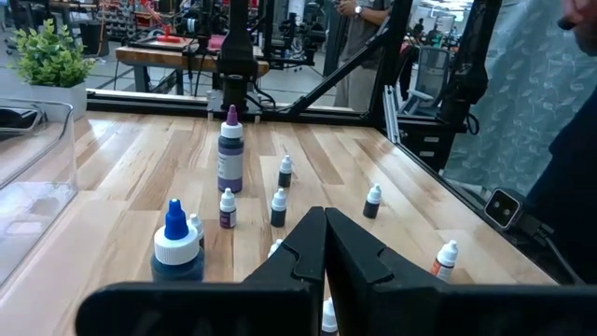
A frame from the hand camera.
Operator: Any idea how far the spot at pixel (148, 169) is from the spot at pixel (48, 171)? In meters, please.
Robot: roughly 0.149 meters
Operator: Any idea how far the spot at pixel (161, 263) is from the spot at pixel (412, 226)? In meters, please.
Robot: roughly 0.327 meters
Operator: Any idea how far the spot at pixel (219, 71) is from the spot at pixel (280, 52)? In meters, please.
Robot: roughly 2.590 meters
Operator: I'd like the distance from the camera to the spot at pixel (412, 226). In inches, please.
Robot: roughly 16.2 inches
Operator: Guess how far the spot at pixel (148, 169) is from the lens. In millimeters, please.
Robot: roughly 458 millimeters
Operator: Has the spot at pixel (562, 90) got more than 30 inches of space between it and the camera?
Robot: yes
